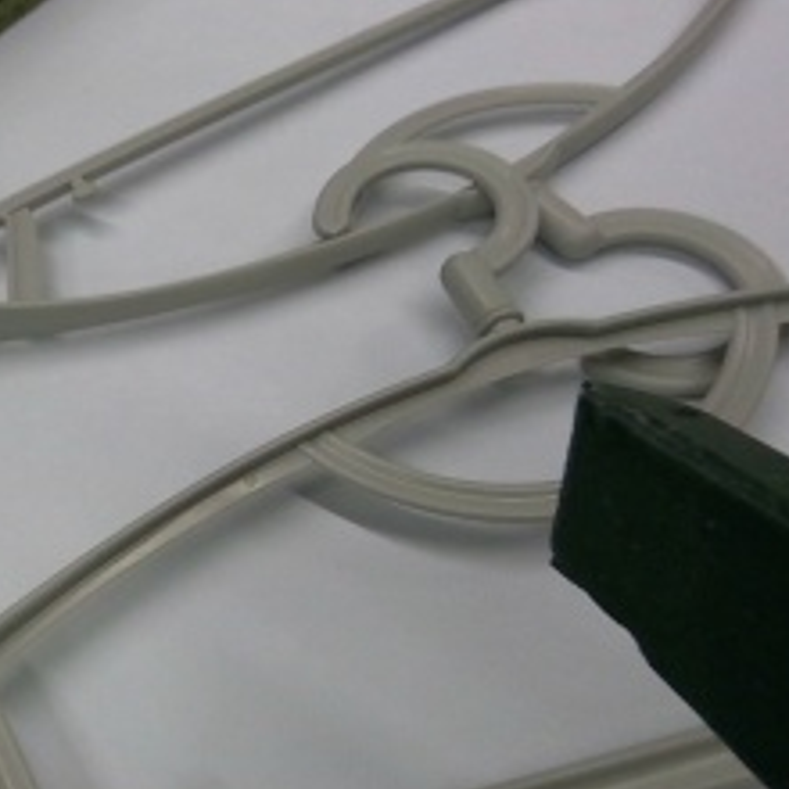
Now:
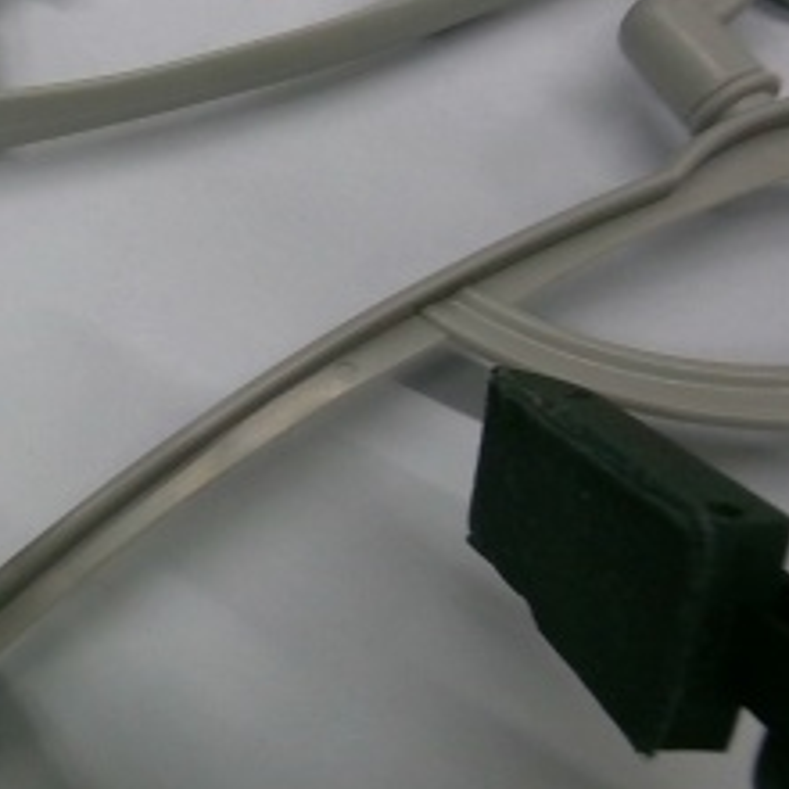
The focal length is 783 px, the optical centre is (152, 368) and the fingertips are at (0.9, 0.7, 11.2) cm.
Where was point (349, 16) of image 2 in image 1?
[275, 258]
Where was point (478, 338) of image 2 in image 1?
[332, 465]
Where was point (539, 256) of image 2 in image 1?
[373, 414]
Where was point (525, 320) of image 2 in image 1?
[363, 455]
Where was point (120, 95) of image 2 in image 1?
[128, 302]
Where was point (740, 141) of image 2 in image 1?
[495, 348]
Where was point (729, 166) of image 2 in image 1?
[491, 363]
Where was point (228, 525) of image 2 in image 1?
[178, 578]
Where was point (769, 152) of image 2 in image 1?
[515, 354]
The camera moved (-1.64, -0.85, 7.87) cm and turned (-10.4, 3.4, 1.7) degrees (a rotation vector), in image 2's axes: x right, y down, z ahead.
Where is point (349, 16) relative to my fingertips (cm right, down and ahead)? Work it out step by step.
Match in image 1: (275, 258)
Lens distortion: small
With the camera's turn undone = (275, 258) rotated by (10.4, -3.4, -1.7) degrees = (226, 106)
Parallax in x = 226 - 349 = -123 px
Pixels from centre = 226 - 152 = 74 px
Depth = (focal length * move right - pixels from centre * move ahead) / parallax = (783 * (-1.64) - 74 * 7.87) / (-123) = (-1284.12 - 582.38) / (-123) = -1866.5 / (-123) = 15.2 cm
Right of the camera = (x - centre x) * depth / focal length = (349 - 152) * 15.2 / 783 = 3.8 cm
Down from the camera = (y - centre y) * depth / focal length = (16 - 368) * 15.2 / 783 = -6.8 cm
Offset = (right, down, depth) - fingertips = (3.8, -6.8, 15.2) - (0.9, 0.7, 11.2) = (2.9, -7.5, 4.0) cm
Is that point where the fingertips would close? no
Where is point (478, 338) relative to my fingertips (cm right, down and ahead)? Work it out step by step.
Match in image 1: (332, 465)
Lens distortion: small
With the camera's turn undone = (332, 465) rotated by (10.4, -3.4, -1.7) degrees = (283, 317)
Parallax in x = 283 - 478 = -195 px
Pixels from centre = 283 - 152 = 131 px
Depth = (focal length * move right - pixels from centre * move ahead) / parallax = (783 * (-1.64) - 131 * 7.87) / (-195) = (-1284.12 - 1030.97) / (-195) = -2315.09 / (-195) = 11.9 cm
Right of the camera = (x - centre x) * depth / focal length = (478 - 152) * 11.9 / 783 = 5.0 cm
Down from the camera = (y - centre y) * depth / focal length = (338 - 368) * 11.9 / 783 = -0.5 cm
Offset = (right, down, depth) - fingertips = (5.0, -0.5, 11.9) - (0.9, 0.7, 11.2) = (4.1, -1.2, 0.7) cm
Is that point where the fingertips would close? maybe
